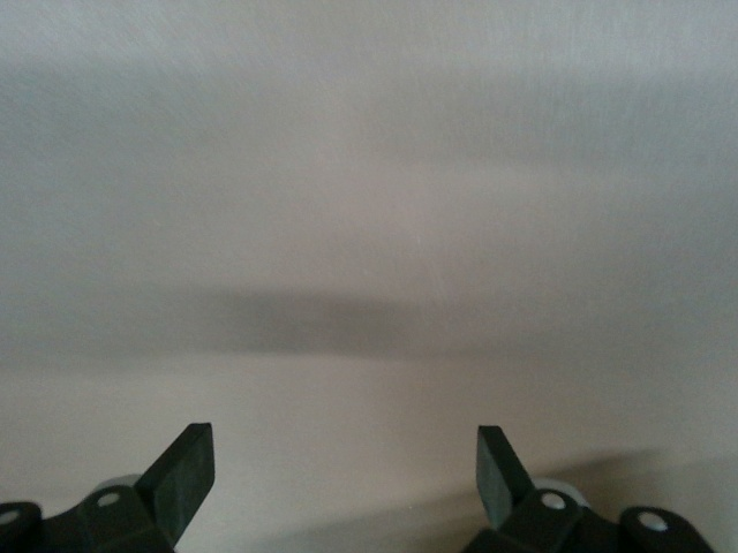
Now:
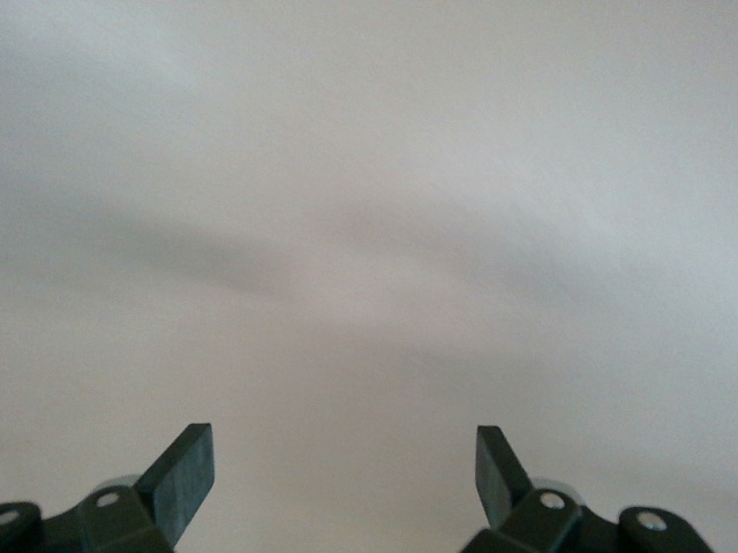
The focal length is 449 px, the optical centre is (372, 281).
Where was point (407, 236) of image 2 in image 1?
[360, 38]
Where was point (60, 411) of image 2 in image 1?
[18, 414]
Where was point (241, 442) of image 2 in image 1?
[240, 409]
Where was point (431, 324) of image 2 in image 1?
[447, 179]
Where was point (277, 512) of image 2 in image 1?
[319, 482]
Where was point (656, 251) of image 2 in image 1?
out of view
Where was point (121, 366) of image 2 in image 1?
[55, 346]
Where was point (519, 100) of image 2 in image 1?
out of view
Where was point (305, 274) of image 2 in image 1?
[225, 154]
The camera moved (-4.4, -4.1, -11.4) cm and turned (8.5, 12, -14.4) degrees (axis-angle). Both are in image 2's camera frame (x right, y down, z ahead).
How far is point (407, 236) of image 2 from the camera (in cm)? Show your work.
Match in image 1: (360, 38)
Lens distortion: small
With the camera's turn undone = (360, 38) rotated by (-8.5, -12, 14.4) degrees = (319, 108)
Disparity in y = 108 - 236 = -128 px
Pixels from centre = 108 - 281 = -173 px
Depth = (focal length * move down - pixels from centre * move ahead) / disparity = (449 * (-4.1) - (-173) * (-11.4)) / (-128) = (-1840.9 - 1972.2) / (-128) = -3813.1 / (-128) = 29.8 cm
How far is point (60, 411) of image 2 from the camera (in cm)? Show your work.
Match in image 1: (18, 414)
Lens distortion: small
With the camera's turn undone = (18, 414) rotated by (-8.5, -12, 14.4) degrees = (-234, 396)
Disparity in x = -234 - 60 = -294 px
Pixels from centre = -234 - 372 = -606 px
Depth = (focal length * move right - pixels from centre * move ahead) / disparity = (449 * (-4.4) - (-606) * (-11.4)) / (-294) = (-1975.6 - 6908.4) / (-294) = -8884 / (-294) = 30.2 cm
